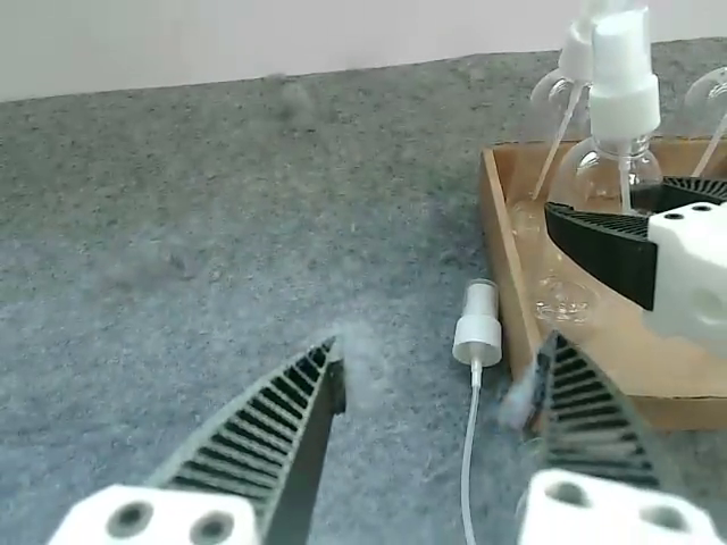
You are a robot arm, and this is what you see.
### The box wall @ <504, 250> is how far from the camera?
9.7 inches

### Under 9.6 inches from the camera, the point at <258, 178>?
no

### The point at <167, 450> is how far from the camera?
9.2 inches

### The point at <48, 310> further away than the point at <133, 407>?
yes

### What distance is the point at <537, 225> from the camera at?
12.0 inches

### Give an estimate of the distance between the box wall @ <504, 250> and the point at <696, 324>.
4.2 inches

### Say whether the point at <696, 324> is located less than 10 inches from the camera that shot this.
yes

